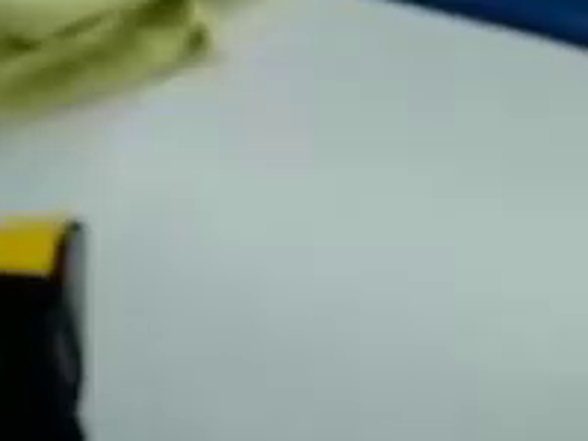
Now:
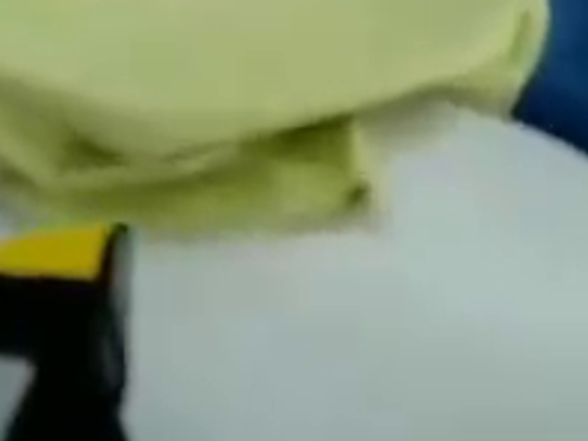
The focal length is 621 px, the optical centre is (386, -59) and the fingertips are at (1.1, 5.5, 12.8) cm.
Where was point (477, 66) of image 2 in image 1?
out of view
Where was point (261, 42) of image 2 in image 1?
out of view
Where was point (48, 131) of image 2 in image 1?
out of view
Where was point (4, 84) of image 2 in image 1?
out of view
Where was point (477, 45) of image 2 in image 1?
out of view
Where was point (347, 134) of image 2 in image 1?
[189, 1]
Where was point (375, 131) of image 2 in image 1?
out of view
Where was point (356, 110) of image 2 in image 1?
out of view
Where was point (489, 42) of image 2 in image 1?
out of view
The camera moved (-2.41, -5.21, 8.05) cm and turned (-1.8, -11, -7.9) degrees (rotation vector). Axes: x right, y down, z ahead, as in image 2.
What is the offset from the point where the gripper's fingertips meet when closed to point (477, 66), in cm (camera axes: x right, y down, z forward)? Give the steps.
In image 1: out of view, so can't triangulate
Depth ~ 21.0 cm
Right of the camera = (x - centre x) * depth / focal length = (477 - 386) * 21.0 / 621 = 3.1 cm
Down from the camera = (y - centre y) * depth / focal length = (66 - (-59)) * 21.0 / 621 = 4.2 cm
From the fingertips = (right, down, depth) - fingertips = (3.1, 4.2, 21.0) - (1.1, 5.5, 12.8) = (2.0, -1.3, 8.2) cm
Is that point where the fingertips would close? no
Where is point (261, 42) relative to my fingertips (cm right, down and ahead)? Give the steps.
In image 1: out of view, so can't triangulate
Depth ~ 22.9 cm
Right of the camera = (x - centre x) * depth / focal length = (261 - 386) * 22.9 / 621 = -4.6 cm
Down from the camera = (y - centre y) * depth / focal length = (42 - (-59)) * 22.9 / 621 = 3.7 cm
From the fingertips = (right, down, depth) - fingertips = (-4.6, 3.7, 22.9) - (1.1, 5.5, 12.8) = (-5.7, -1.8, 10.1) cm
Is that point where the fingertips would close? no
